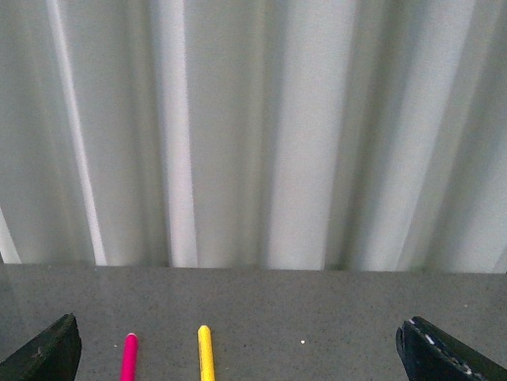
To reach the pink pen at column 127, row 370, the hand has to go left.
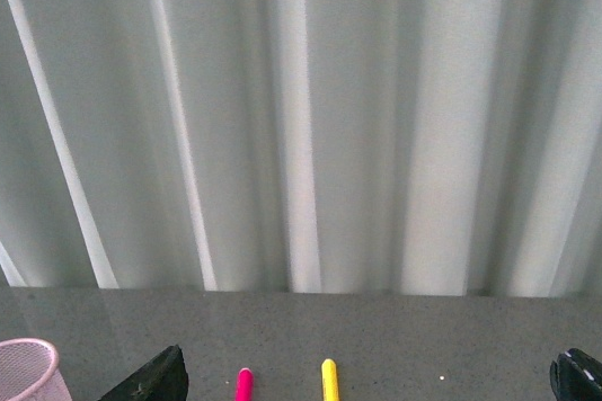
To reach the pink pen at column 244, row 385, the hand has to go left.
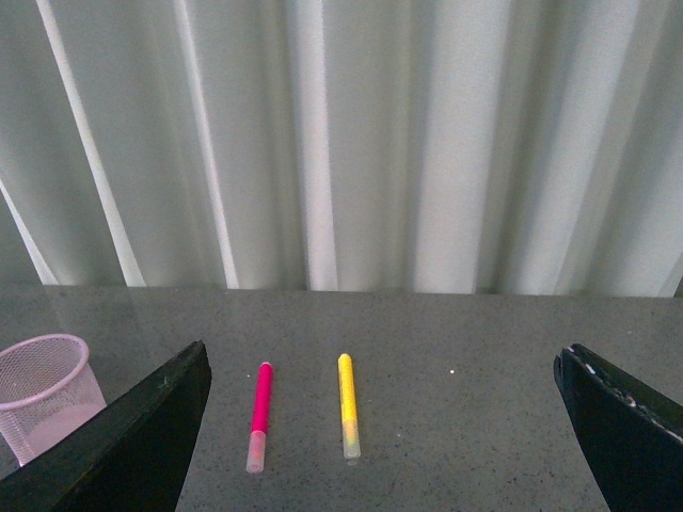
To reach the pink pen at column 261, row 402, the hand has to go left.
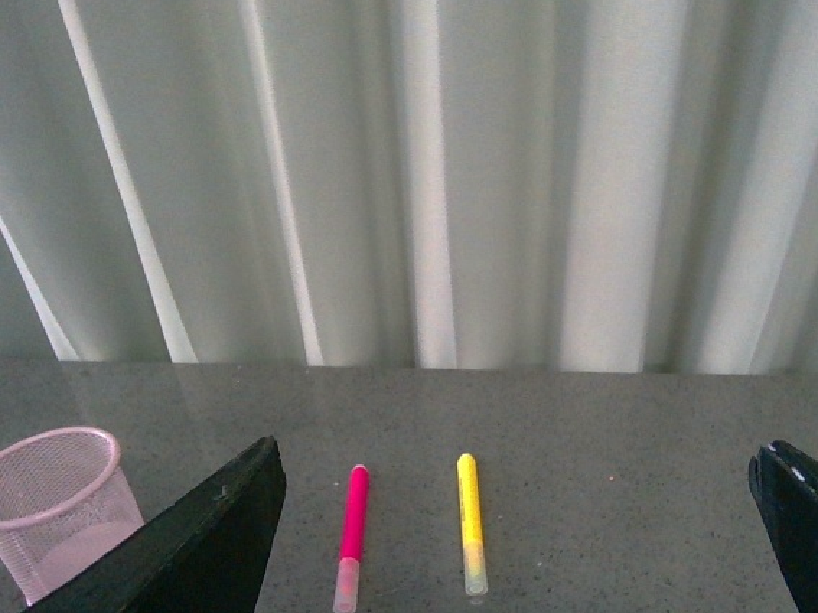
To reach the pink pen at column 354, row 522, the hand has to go left.
